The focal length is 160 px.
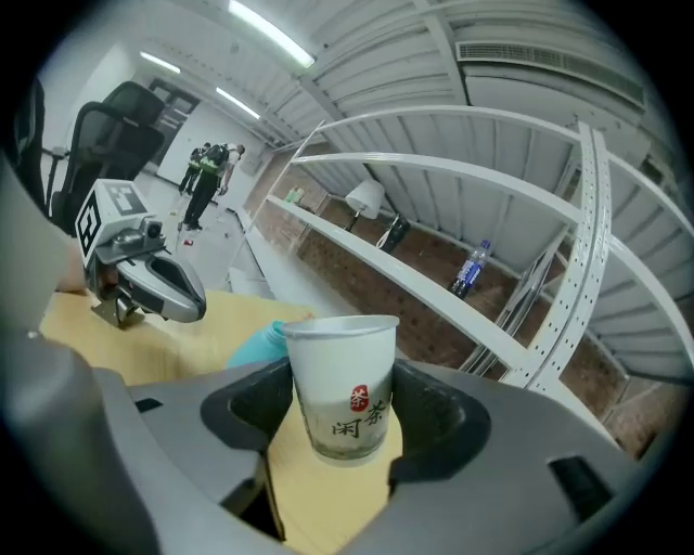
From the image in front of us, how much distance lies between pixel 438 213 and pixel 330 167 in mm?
812

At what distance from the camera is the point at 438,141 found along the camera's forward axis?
2.382ft

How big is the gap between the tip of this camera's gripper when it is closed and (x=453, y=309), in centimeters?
37.3

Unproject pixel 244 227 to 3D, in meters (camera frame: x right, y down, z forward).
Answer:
(-2.470, -1.290, 3.668)

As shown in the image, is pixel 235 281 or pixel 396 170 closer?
pixel 396 170

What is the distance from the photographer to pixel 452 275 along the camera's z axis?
3.025 ft

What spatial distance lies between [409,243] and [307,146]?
3.469m

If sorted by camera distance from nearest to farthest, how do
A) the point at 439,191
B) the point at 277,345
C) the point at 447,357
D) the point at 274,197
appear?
the point at 277,345 → the point at 439,191 → the point at 447,357 → the point at 274,197

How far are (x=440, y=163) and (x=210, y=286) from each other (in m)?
1.974

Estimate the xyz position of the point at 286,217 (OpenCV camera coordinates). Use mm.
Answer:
(-879, -959, 2415)

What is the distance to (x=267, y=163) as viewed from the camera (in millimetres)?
4442

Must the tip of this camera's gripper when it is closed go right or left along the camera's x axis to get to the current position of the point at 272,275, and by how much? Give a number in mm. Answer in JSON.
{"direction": "left", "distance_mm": 403}

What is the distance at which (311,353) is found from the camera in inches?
2.45

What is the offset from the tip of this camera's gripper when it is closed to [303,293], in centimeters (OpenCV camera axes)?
(-22.9, 3.6, 85.0)

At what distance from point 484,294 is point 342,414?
3.557ft

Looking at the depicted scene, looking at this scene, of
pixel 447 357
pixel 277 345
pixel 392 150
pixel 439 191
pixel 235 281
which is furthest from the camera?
pixel 235 281

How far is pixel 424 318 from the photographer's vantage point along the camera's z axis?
0.959m

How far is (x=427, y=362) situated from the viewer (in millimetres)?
869

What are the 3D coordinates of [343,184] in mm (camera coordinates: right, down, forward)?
(4, -800, 1289)

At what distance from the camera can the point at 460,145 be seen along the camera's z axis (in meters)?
0.654

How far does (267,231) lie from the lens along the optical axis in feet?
8.989

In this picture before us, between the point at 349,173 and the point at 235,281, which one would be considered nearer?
the point at 349,173

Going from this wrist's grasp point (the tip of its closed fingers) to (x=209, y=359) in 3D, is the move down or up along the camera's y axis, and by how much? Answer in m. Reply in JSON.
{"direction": "down", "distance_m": 0.066}

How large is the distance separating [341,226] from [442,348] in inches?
54.40

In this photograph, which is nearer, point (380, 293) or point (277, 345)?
point (277, 345)

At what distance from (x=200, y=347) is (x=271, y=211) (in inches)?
128.22

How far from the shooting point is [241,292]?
4.345ft
